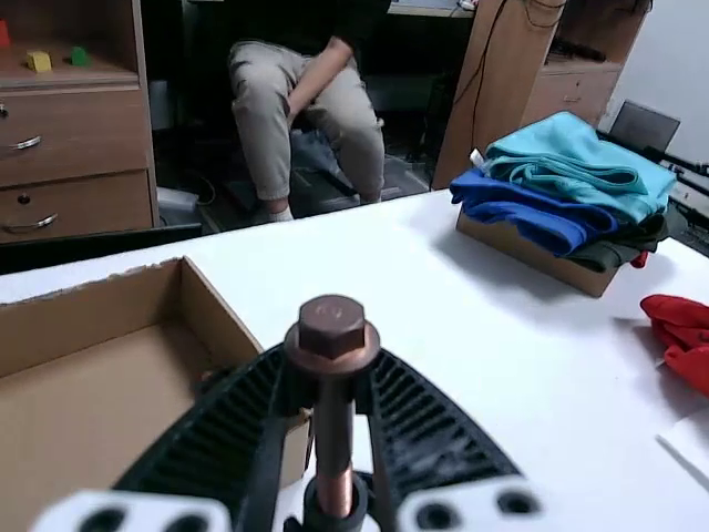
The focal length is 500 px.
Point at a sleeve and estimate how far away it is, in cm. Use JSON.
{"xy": [356, 21], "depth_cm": 124.5}
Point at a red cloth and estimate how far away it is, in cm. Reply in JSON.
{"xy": [680, 320], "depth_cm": 37.2}
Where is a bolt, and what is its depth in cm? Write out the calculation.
Position in the image: (330, 321)
Endpoints: (298, 326), (365, 326)
Span in the image = 365 - 298 = 67 px
Physical span ≈ 1.5 cm
Depth = focal length · physical span / span in the image = 500 · 1.5 / 67 = 11.2 cm
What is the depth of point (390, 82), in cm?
214.3
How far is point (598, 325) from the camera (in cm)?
40.5
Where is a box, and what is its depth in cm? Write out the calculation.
Position in the image: (501, 235)
Endpoints: (458, 220), (607, 284)
Span in the image = √((607 - 458)² + (284 - 220)²) = 162 px
Physical span ≈ 13.7 cm
Depth = focal length · physical span / span in the image = 500 · 13.7 / 162 = 42.3 cm
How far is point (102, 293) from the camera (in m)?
0.293
